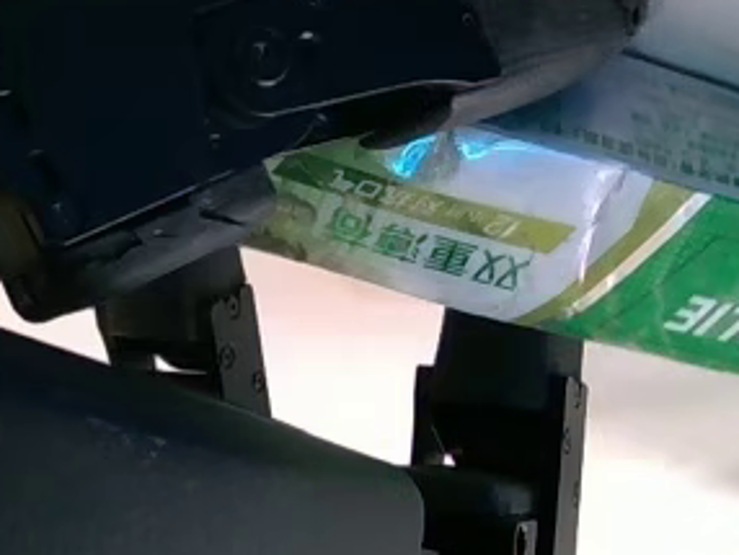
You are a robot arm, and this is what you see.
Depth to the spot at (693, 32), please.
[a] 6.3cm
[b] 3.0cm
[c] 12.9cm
[c] 12.9cm
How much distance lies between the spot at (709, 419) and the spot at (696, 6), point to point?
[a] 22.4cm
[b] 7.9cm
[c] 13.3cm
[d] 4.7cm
[c] 13.3cm
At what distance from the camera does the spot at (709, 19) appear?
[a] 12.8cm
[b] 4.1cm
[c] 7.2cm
[a] 12.8cm
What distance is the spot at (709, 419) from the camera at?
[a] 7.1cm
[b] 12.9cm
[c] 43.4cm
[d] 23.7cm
[d] 23.7cm
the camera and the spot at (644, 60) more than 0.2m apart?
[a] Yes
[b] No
[b] No
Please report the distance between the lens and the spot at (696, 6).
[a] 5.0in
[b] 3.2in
[a] 5.0in
